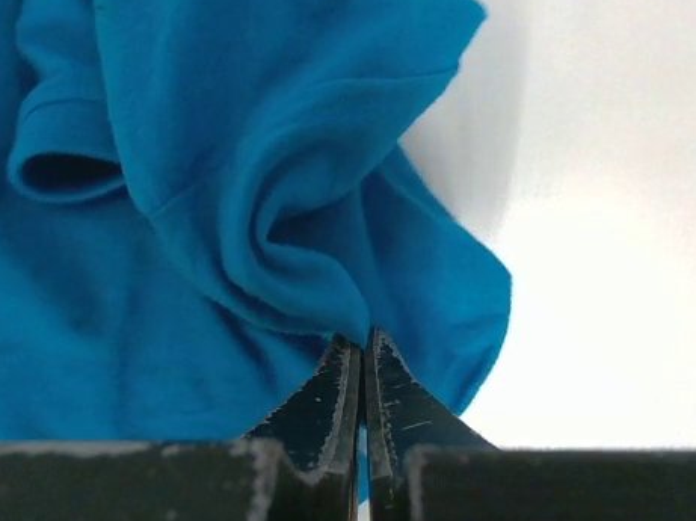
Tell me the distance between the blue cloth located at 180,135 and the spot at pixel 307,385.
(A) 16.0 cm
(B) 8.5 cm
(B)
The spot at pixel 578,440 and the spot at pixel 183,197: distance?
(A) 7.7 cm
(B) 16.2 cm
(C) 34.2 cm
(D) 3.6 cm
(B)
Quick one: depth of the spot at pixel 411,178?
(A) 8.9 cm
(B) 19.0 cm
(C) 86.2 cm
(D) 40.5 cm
(B)
